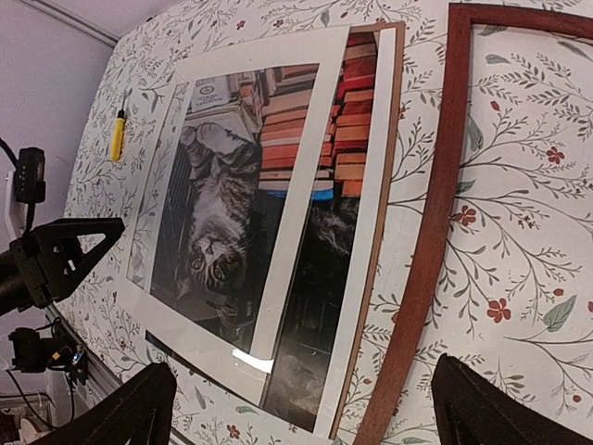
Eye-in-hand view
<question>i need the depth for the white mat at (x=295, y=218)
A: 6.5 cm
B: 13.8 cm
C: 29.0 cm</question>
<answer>C</answer>
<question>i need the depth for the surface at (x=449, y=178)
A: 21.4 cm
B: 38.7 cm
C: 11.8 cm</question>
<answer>A</answer>
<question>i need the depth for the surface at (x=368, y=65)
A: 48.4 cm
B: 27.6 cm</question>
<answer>B</answer>
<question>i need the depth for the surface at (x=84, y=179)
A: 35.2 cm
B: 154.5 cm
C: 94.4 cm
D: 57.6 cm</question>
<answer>D</answer>
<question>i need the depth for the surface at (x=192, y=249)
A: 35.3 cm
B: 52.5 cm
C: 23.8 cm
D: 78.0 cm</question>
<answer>A</answer>
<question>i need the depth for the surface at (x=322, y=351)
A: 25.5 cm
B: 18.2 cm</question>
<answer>A</answer>
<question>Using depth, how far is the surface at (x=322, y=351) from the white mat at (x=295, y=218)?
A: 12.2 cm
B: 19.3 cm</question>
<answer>A</answer>
